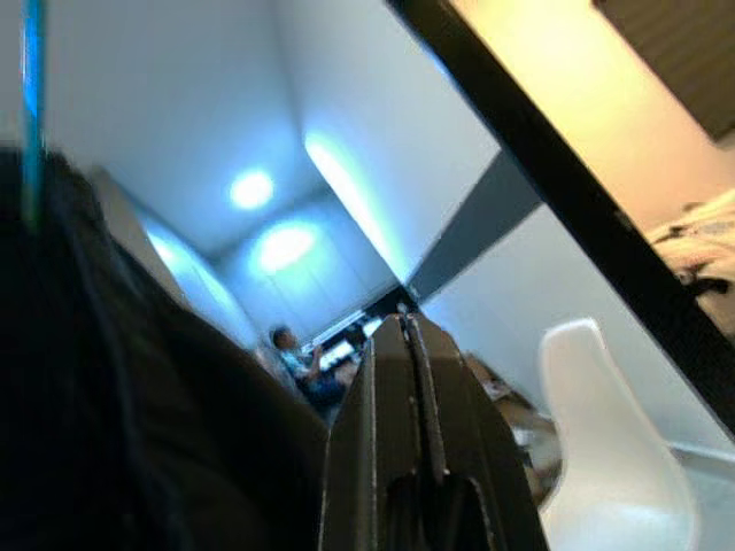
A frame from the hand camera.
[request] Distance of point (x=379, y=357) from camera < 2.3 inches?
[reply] No.
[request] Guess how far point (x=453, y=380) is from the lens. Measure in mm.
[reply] 80 millimetres.
